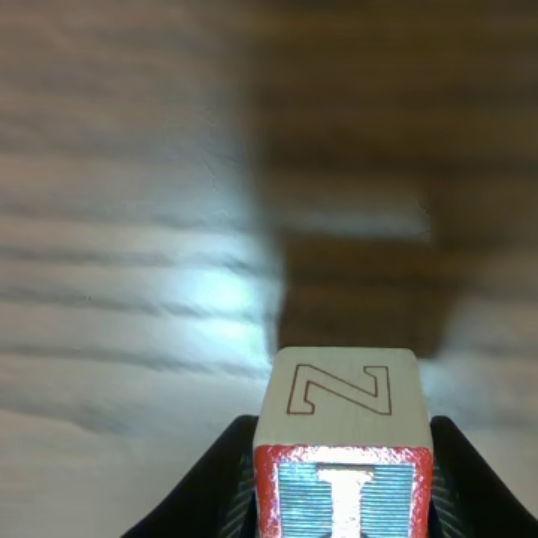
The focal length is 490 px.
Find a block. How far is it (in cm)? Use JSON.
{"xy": [342, 434], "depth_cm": 8.1}
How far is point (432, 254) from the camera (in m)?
0.095
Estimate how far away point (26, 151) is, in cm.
8.9
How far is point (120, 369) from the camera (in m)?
0.111
